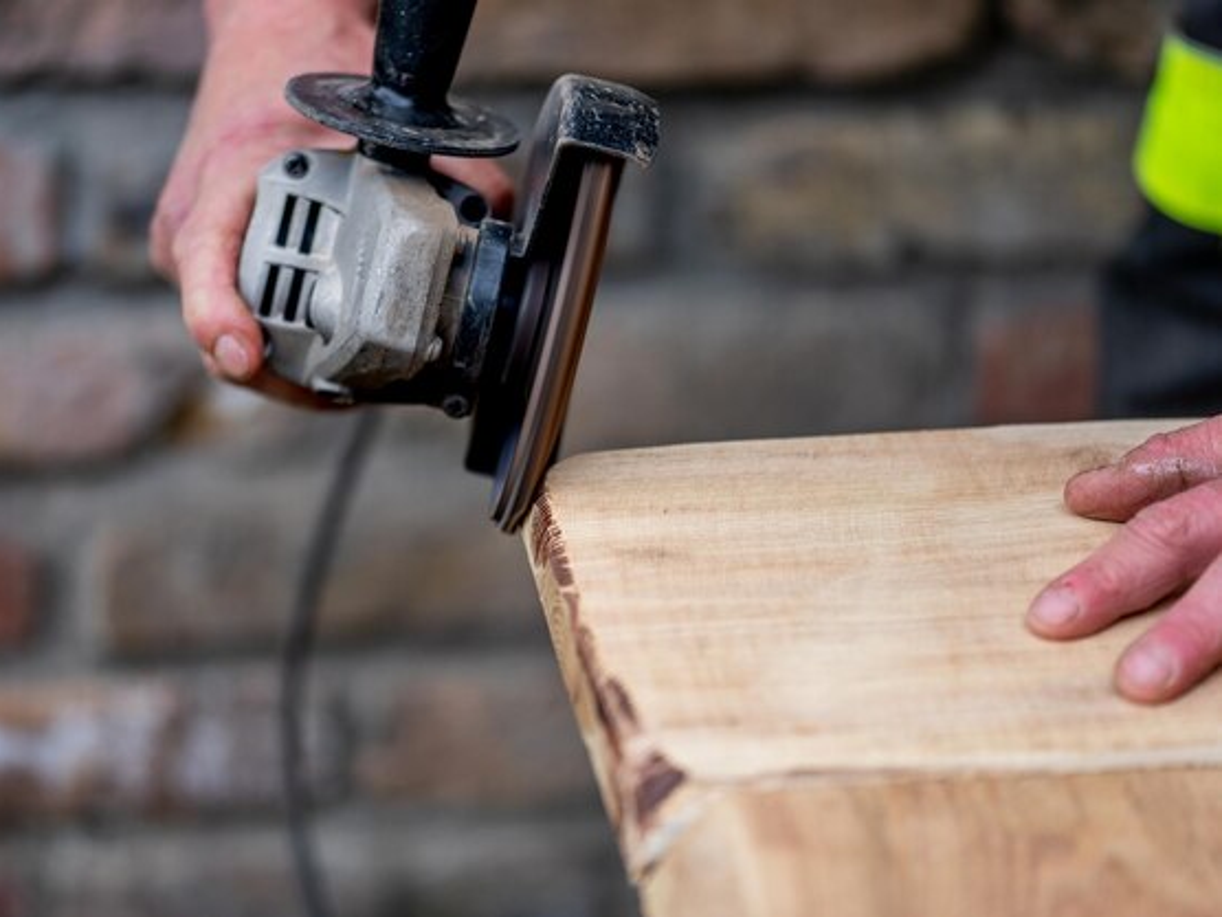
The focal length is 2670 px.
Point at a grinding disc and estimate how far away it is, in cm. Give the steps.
Position in the image: (552, 346)
Edges: (504, 531), (601, 161)
Apparent size = √((601 − 504)² + (531 − 161)²) = 383 px
Physical size ≈ 12.0 cm
Distance = focal length × physical size / apparent size = 2670 × 12.0 / 383 = 83.7 cm
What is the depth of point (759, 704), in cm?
73.4
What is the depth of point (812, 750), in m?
0.72
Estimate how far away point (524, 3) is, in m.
1.24
